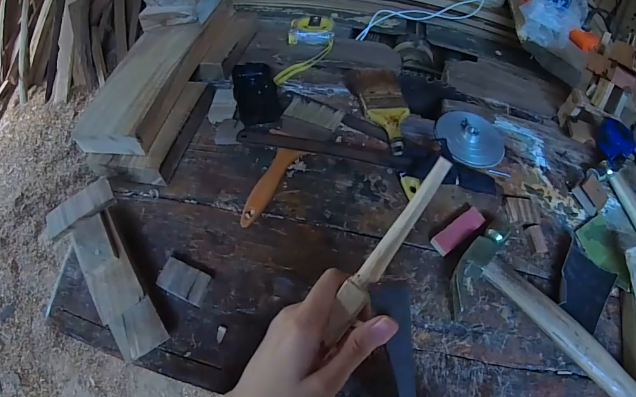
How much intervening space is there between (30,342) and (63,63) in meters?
1.388

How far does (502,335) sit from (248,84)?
44.3 cm

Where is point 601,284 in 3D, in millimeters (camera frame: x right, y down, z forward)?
(348, 87, 372)

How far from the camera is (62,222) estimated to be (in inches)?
13.36

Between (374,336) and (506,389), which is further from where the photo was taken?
(506,389)

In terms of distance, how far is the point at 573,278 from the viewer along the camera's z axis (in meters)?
0.387

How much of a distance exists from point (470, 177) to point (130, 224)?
0.396 meters

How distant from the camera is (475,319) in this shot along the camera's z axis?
36.4cm

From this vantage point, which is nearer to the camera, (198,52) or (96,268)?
(96,268)

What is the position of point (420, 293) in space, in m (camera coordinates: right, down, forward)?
(0.104, 0.095, 0.376)

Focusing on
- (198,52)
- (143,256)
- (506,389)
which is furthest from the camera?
(198,52)

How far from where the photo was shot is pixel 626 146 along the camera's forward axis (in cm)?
43.3

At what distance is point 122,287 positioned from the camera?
1.084ft

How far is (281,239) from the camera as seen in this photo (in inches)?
15.74

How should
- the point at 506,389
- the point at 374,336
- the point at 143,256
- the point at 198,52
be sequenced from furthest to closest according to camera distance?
the point at 198,52
the point at 143,256
the point at 506,389
the point at 374,336

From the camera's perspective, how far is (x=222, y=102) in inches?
19.40

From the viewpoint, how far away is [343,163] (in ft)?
1.487

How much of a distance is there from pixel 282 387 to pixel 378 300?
82 mm

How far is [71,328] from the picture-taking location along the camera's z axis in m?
0.342

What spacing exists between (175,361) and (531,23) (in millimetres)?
793

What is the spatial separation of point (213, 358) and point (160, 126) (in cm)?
27.5

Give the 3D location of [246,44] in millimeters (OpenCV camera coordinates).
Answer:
(-111, -247, 570)
